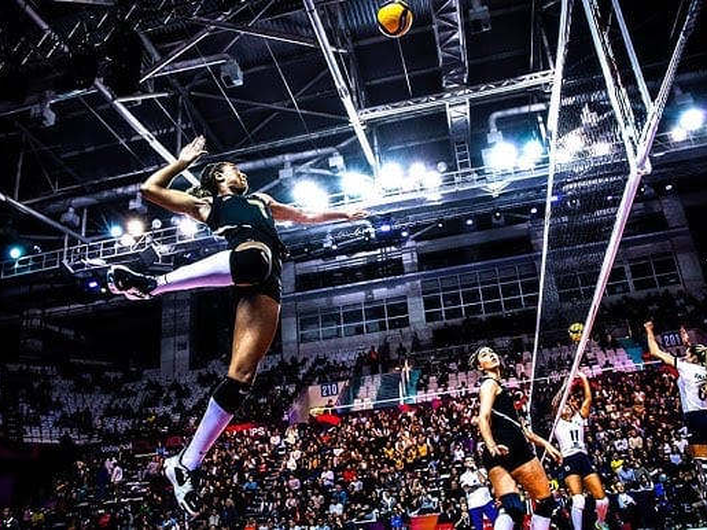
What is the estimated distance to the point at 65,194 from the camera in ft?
68.9

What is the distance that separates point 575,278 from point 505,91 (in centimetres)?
707

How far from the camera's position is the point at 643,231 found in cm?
2832

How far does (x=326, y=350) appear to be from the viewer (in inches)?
1199

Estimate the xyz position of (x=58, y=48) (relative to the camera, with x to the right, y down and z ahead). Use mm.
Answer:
(-7312, -5356, 13250)

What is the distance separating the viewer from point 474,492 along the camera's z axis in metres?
10.7

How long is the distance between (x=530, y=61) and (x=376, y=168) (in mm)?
6207

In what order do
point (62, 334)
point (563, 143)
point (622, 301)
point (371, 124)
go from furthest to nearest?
point (62, 334)
point (622, 301)
point (371, 124)
point (563, 143)

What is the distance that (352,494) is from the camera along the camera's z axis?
15.9 m

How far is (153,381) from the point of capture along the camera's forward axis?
1201 inches

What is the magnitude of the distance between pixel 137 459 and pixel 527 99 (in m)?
21.7

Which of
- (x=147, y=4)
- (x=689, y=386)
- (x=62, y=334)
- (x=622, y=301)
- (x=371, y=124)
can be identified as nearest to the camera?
(x=689, y=386)

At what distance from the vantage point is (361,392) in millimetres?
25320

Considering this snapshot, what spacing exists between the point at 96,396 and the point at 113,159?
1536cm

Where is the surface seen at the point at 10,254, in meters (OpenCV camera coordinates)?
(-15.11, -0.46, 23.53)

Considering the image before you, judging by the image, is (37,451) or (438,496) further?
(37,451)

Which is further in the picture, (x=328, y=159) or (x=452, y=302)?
(x=452, y=302)

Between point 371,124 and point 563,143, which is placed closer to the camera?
point 563,143

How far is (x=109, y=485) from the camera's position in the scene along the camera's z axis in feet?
65.8

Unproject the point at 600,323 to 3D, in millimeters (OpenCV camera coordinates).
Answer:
(11621, 2741, 25482)

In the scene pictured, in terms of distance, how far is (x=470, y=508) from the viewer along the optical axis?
10708mm

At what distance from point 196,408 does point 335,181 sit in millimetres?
13597

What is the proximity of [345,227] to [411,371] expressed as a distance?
8293 millimetres
